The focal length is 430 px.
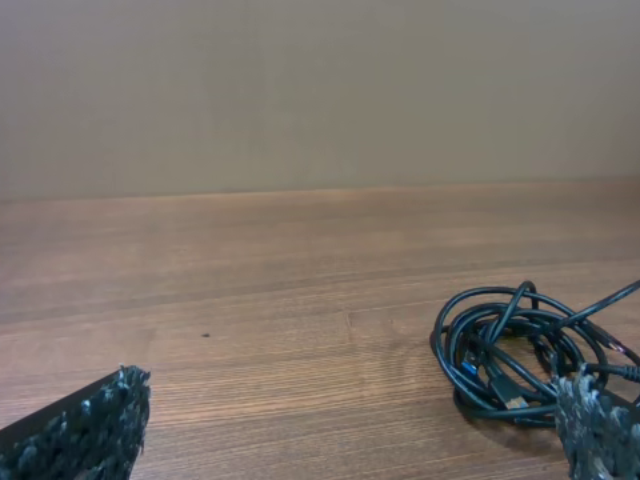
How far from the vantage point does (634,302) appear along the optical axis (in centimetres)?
39.2

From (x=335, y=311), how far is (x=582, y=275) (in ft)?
0.87

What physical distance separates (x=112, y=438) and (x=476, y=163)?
0.64 metres

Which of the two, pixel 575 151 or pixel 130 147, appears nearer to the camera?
pixel 130 147

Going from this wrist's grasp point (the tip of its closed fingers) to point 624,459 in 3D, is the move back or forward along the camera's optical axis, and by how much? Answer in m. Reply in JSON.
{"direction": "back", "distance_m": 0.025}

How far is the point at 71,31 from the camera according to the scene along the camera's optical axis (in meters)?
0.52

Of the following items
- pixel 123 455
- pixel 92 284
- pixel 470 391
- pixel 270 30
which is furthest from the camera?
pixel 270 30

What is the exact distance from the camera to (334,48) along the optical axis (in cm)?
54.6

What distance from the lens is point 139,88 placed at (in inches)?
21.75

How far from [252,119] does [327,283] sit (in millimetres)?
271

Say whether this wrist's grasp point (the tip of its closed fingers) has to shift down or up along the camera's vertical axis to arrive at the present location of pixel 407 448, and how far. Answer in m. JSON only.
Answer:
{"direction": "down", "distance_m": 0.100}

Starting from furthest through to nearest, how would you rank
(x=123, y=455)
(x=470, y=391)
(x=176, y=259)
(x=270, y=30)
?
1. (x=270, y=30)
2. (x=176, y=259)
3. (x=470, y=391)
4. (x=123, y=455)

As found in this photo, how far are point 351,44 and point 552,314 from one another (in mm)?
404

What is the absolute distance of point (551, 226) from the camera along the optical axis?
20.84 inches

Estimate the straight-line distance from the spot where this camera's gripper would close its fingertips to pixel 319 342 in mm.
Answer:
267

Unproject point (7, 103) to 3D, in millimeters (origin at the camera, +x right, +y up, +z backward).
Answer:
(-371, 163, -548)

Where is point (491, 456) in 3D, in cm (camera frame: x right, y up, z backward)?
(10.9, -13.7, -26.3)

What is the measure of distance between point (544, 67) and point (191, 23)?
469 mm

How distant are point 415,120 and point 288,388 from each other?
16.76 inches

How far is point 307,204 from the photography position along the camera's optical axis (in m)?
0.59

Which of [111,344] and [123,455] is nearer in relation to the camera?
[123,455]

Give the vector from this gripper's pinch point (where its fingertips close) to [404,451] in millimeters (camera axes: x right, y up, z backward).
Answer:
(46, -100, -175)

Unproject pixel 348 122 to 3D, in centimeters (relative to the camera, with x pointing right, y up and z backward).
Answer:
(4.1, 16.2, -59.4)

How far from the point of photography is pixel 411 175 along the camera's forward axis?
64.2cm

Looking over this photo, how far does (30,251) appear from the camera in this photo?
49.1cm

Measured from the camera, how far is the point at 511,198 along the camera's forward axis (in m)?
0.60
